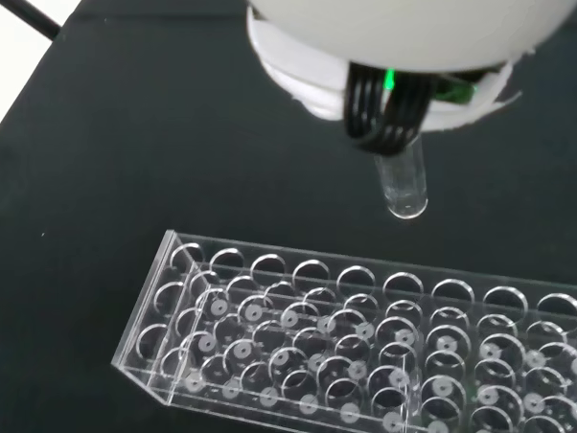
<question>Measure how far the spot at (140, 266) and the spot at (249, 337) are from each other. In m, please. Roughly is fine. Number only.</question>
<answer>0.10</answer>
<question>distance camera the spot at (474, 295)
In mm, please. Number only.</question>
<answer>290</answer>
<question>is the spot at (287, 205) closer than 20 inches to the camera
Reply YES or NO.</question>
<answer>YES.</answer>
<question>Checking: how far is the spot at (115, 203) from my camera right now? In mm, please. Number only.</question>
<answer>445</answer>
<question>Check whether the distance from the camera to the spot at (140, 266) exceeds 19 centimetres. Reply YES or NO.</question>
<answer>YES.</answer>
